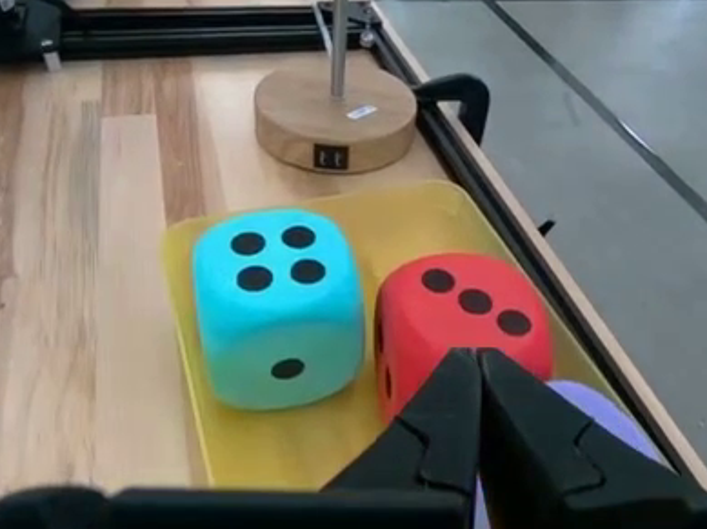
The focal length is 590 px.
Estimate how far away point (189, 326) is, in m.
0.355
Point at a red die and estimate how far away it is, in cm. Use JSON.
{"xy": [457, 297], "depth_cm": 29.3}
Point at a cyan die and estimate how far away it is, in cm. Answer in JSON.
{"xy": [275, 266], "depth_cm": 29.2}
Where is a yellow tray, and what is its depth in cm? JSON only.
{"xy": [282, 449], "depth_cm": 31.1}
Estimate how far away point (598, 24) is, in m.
3.075
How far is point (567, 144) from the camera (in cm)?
219.2
